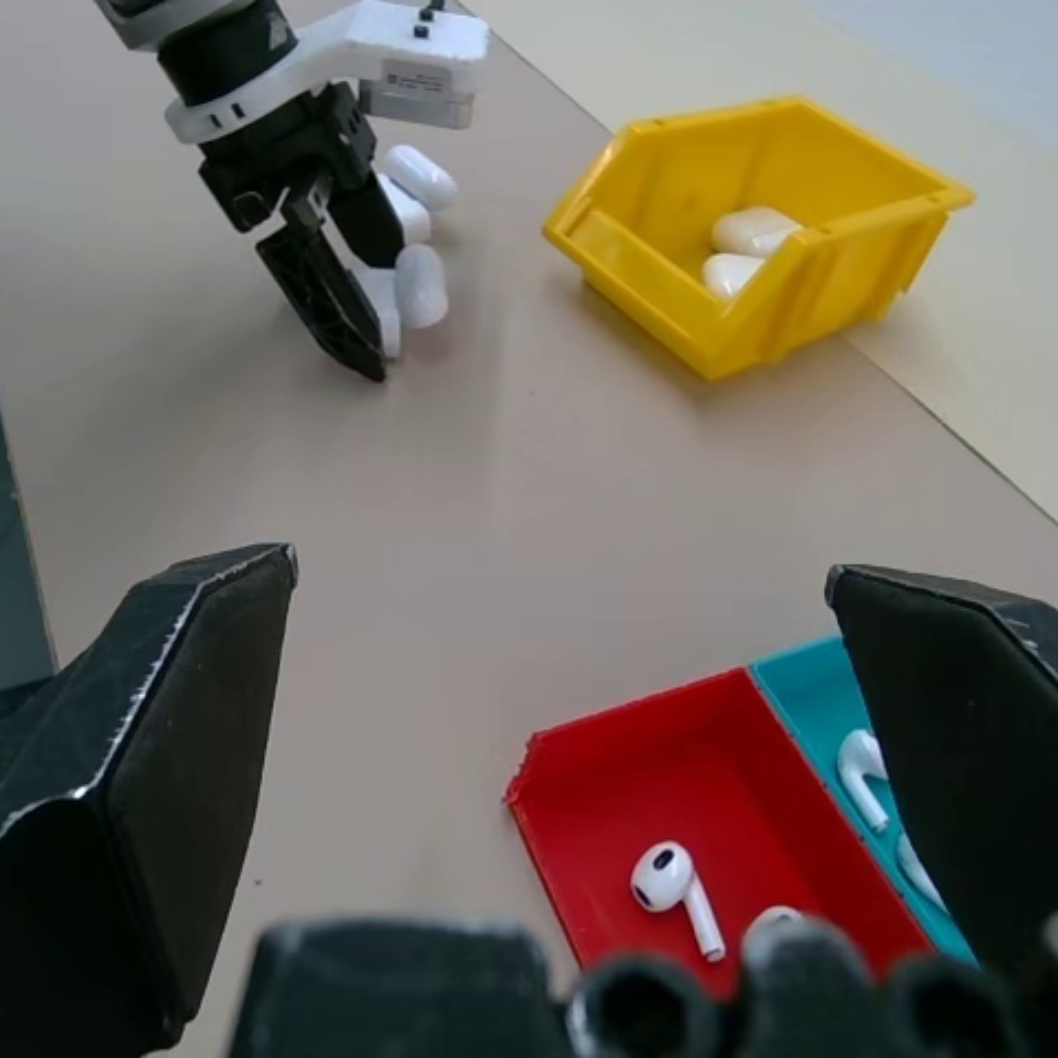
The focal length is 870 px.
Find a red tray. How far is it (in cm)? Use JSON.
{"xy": [697, 765], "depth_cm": 25.7}
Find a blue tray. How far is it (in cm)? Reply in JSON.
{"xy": [810, 684], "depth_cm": 27.4}
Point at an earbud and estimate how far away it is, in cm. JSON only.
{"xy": [662, 880], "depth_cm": 22.6}
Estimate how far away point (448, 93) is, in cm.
31.7
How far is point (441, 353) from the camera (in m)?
0.38
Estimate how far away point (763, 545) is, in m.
0.33
